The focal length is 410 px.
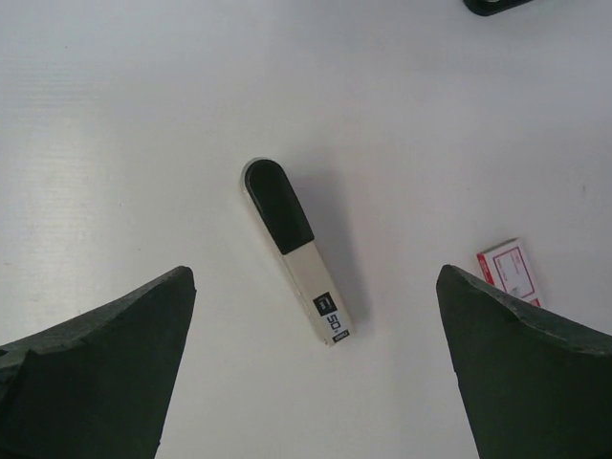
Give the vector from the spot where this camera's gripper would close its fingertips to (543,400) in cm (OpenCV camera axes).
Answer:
(4.4, 1.7, -7.0)

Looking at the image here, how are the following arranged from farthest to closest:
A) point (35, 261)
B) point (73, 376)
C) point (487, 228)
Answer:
point (487, 228) > point (35, 261) > point (73, 376)

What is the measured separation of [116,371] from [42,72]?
318 mm

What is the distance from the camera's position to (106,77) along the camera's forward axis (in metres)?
0.325

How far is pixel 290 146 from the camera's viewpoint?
33.8 centimetres

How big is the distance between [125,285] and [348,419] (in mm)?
205

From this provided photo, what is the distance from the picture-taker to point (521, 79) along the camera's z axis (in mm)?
363

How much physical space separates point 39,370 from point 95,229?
0.278m

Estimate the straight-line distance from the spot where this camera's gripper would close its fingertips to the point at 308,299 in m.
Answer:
0.143

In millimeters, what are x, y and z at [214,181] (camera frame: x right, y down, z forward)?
(-72, -38, 330)

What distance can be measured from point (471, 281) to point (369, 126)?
0.247 m

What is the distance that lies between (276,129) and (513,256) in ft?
0.740

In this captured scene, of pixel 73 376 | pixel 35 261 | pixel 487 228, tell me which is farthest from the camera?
pixel 487 228

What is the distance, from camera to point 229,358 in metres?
0.324

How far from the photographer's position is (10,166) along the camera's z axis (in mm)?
314

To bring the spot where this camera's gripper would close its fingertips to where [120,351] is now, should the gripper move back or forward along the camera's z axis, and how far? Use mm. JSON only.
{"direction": "back", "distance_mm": 55}

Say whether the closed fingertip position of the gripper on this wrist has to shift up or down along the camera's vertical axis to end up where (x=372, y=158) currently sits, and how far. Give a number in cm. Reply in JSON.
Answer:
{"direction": "up", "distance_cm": 7.7}

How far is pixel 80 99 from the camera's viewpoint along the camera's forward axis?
32.2cm

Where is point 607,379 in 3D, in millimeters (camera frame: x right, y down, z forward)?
(47, 23, 61)

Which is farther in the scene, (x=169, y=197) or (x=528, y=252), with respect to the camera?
(x=528, y=252)

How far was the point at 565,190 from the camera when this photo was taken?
362mm

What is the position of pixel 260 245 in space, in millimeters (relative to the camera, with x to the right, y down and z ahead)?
(-36, 13, 331)

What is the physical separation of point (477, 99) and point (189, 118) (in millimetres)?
248

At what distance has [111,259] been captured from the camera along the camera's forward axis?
1.045 feet

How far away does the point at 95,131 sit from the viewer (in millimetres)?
322

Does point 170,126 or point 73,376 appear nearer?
point 73,376

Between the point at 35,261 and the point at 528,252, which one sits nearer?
the point at 35,261
